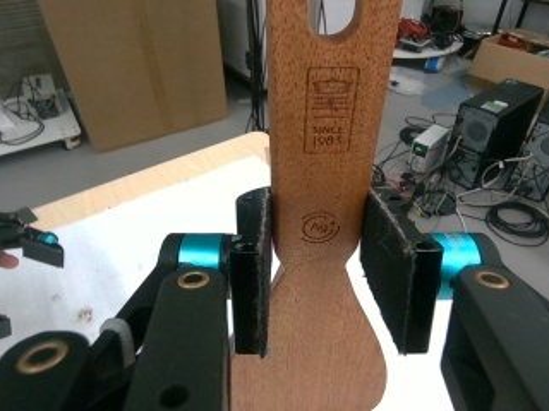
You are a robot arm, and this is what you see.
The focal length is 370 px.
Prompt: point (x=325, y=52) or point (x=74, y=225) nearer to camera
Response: Point (x=325, y=52)

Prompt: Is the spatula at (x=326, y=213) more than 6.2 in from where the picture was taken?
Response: Nope

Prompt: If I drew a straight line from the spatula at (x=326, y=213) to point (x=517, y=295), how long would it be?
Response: 1.8 in

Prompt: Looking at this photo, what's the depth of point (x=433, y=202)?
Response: 60.2 in

